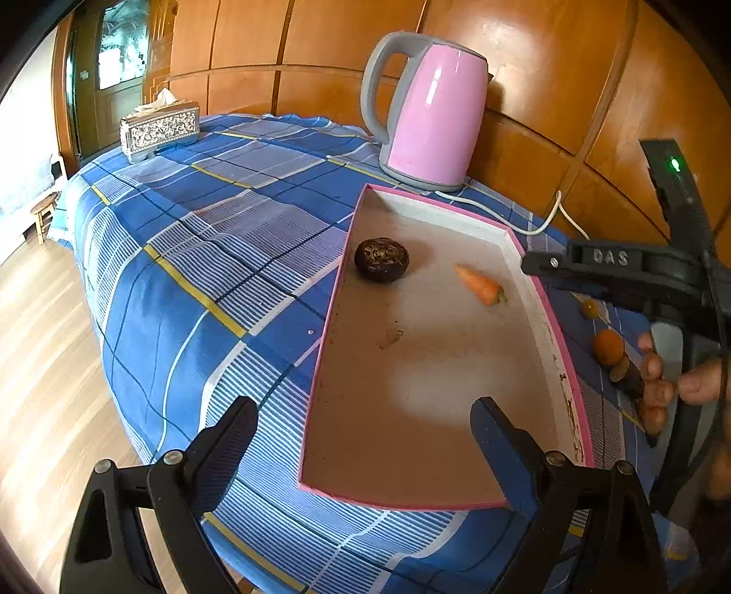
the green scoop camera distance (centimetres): not in this picture
real distance the shallow pink-rimmed tray at (567, 366) to the point at (415, 344) (centimetres): 13
distance camera to the pink electric kettle (centimetres): 29
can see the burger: no
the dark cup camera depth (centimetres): not in view
dark round fruit (x, y): (382, 259)
farther one between the small carrot and the point at (322, 139): point at (322, 139)
